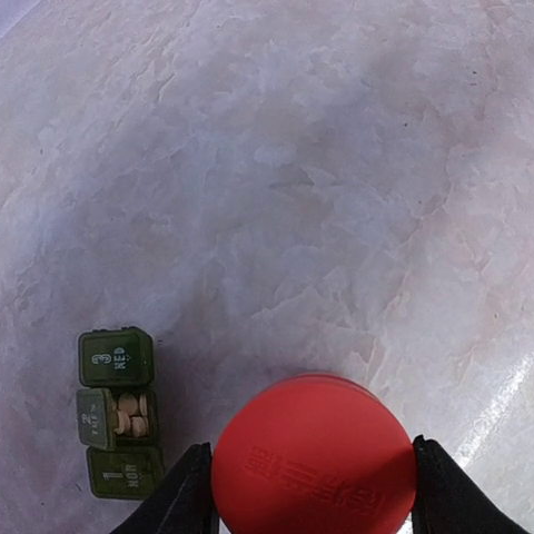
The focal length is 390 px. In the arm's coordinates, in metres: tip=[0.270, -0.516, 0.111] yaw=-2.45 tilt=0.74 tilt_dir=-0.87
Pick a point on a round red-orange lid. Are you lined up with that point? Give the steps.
Round red-orange lid: at (315, 458)
Spot straight below the gripper: (313, 461)
Offset right in the image ≈ 0.000 m
Offset up in the image ≈ 0.004 m
Image right, in the arm's axes = (cos(yaw), sin(yaw)) = (cos(-2.45), sin(-2.45)) = (-0.770, -0.638)
Image up, in the arm's axes = (-sin(yaw), cos(yaw)) = (0.638, -0.770)
Move = offset right × image right + offset up × image up = 0.000 × (-0.770, -0.638) + 0.004 × (0.638, -0.770) = (0.003, -0.003) m
New position = tip + move = (0.270, -0.516) + (0.003, -0.003) = (0.273, -0.519) m
Distance to move = √(0.003² + (-0.003)²) = 0.004 m
Lined up (within 0.02 m)? 0.004 < 0.02, so yes
